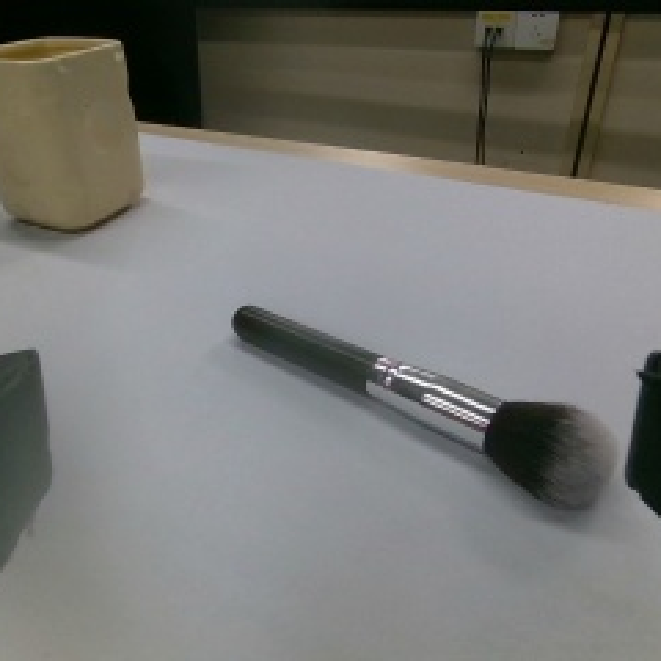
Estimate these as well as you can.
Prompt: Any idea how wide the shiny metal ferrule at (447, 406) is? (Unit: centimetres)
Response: Approximately 2 cm.

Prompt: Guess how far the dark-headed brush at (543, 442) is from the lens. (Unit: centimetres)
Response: Depth: 19 cm.

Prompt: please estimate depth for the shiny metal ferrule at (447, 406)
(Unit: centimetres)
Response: About 22 cm from the camera.

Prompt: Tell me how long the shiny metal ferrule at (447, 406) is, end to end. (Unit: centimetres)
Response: Around 5 cm long.

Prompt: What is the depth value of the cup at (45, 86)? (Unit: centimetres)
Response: About 34 cm from the camera.

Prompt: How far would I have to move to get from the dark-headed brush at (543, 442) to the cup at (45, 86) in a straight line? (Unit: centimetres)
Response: About 32 cm apart.

